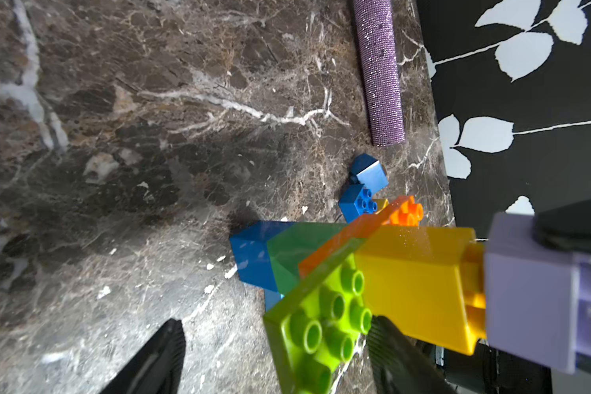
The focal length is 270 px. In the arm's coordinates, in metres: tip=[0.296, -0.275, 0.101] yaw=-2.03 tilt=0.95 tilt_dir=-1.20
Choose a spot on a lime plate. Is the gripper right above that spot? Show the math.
Lime plate: pixel (318, 328)
Where the gripper would land: (272, 327)
Error right in the image ≈ 0.009 m
Error up in the image ≈ 0.001 m
Image right, in the arm's axes = (cos(yaw), sin(yaw)) = (cos(-2.03), sin(-2.03)) = (-0.443, -0.896)
Image up, in the arm's axes = (-sin(yaw), cos(yaw)) = (0.896, -0.443)
Move = error right × image right + error up × image up = 0.009 × (-0.443, -0.896) + 0.001 × (0.896, -0.443) = (-0.003, -0.009) m
New position = tip + move = (0.296, -0.275) + (-0.003, -0.009) = (0.293, -0.284) m
Length of the move = √((-0.003)² + (-0.009)²) = 0.009 m
Lined up (within 0.02 m)? 0.009 < 0.02, so yes
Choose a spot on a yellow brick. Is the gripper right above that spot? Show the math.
Yellow brick: pixel (416, 280)
Where the gripper would land: (272, 327)
Error right in the image ≈ 0.039 m
Error up in the image ≈ 0.015 m
Image right, in the arm's axes = (cos(yaw), sin(yaw)) = (cos(-2.03), sin(-2.03)) = (-0.443, -0.896)
Image up, in the arm's axes = (-sin(yaw), cos(yaw)) = (0.896, -0.443)
Move = error right × image right + error up × image up = 0.039 × (-0.443, -0.896) + 0.015 × (0.896, -0.443) = (-0.004, -0.042) m
New position = tip + move = (0.296, -0.275) + (-0.004, -0.042) = (0.292, -0.317) m
Length of the move = √((-0.004)² + (-0.042)²) = 0.042 m
Lined up (within 0.02 m)? 0.042 ≥ 0.02, so no
